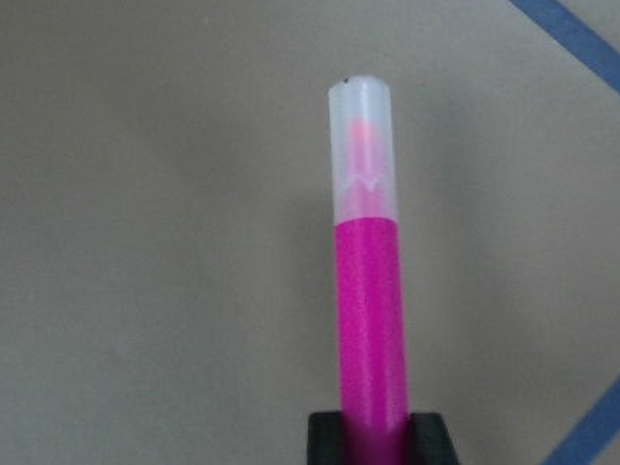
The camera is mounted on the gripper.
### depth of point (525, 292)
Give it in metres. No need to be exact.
0.20

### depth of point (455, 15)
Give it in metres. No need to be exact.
0.21

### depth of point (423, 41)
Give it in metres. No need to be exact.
0.21

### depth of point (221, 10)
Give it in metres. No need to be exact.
0.21

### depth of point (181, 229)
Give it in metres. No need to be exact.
0.20

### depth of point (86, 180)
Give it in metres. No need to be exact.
0.21

